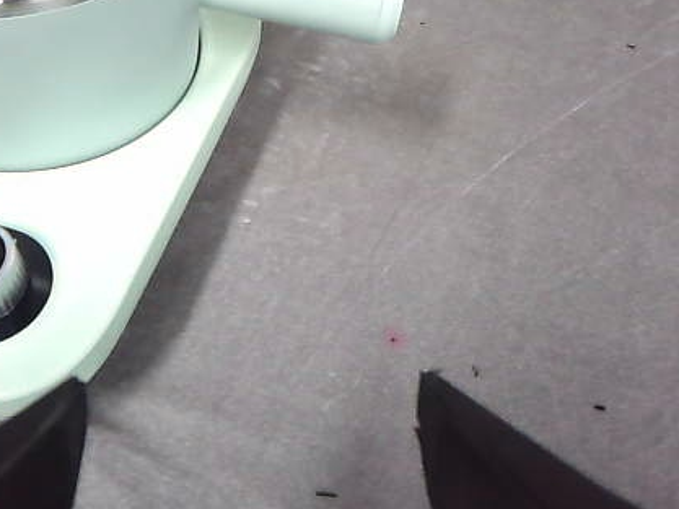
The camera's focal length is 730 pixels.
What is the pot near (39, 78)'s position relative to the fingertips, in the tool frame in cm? left by 7.6 centimeters; up by 2.5 centimeters; forward by 16.1 centimeters
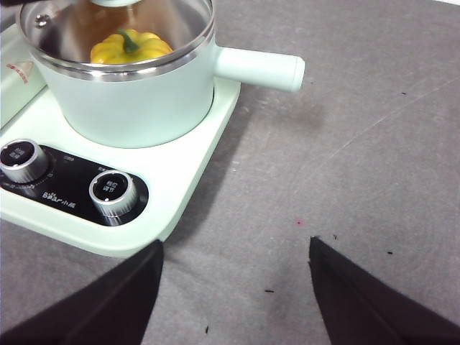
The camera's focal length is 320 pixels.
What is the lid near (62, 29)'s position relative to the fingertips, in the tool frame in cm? left by 15.6 centimeters; up by 8.6 centimeters; forward by 21.5 centimeters
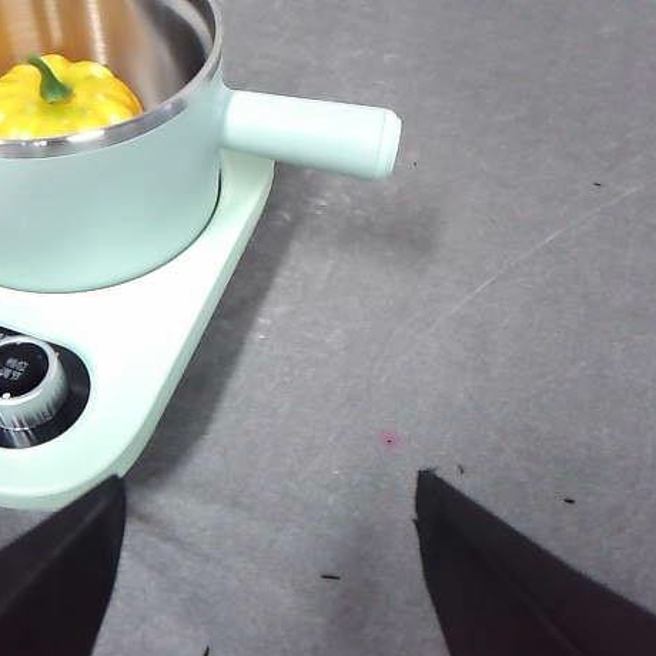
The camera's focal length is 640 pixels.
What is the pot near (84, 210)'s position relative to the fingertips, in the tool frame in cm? left by 7.6 centimeters; up by 2.6 centimeters; forward by 16.1 centimeters
